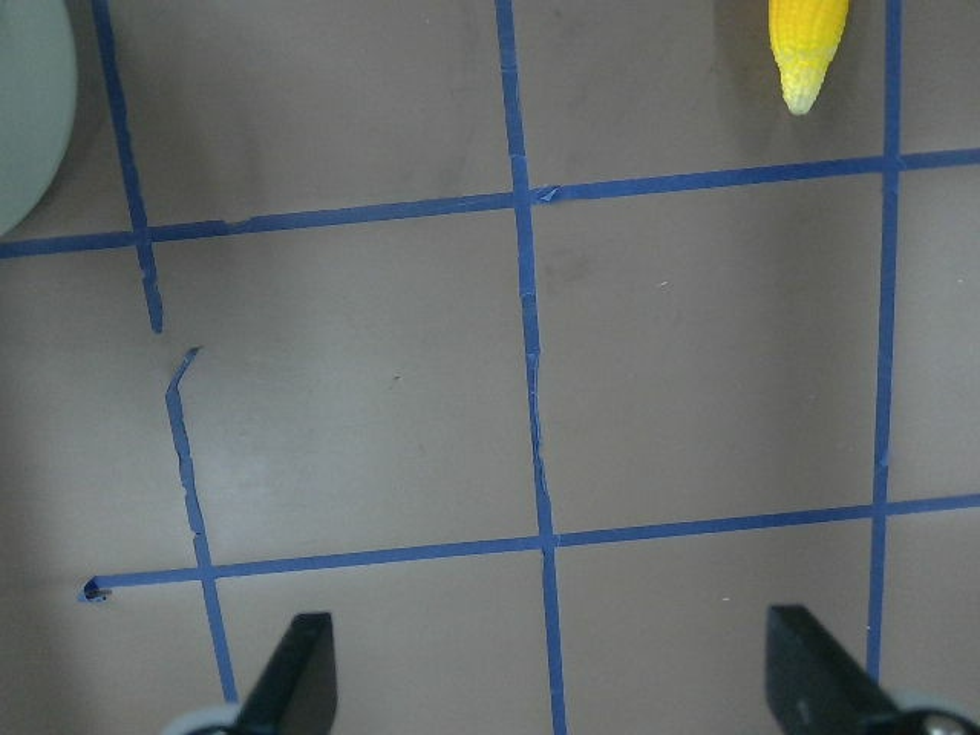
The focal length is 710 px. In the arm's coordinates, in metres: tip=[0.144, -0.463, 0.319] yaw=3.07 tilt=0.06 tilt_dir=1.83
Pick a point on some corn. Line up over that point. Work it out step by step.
Corn: at (804, 26)
Spot straight below the gripper: (505, 380)
Offset right in the image ≈ 0.171 m
Offset up in the image ≈ 0.207 m
Image right, in the arm's axes = (cos(yaw), sin(yaw)) = (cos(3.07), sin(3.07)) = (-0.997, 0.072)
Image up, in the arm's axes = (-sin(yaw), cos(yaw)) = (-0.072, -0.997)
Move = offset right × image right + offset up × image up = 0.171 × (-0.997, 0.072) + 0.207 × (-0.072, -0.997) = (-0.185, -0.194) m
New position = tip + move = (0.144, -0.463) + (-0.185, -0.194) = (-0.041, -0.657) m
Length of the move = √((-0.185)² + (-0.194)²) = 0.268 m
Lined up to begin with (within 0.02 m)? 0.268 ≥ 0.02, so no
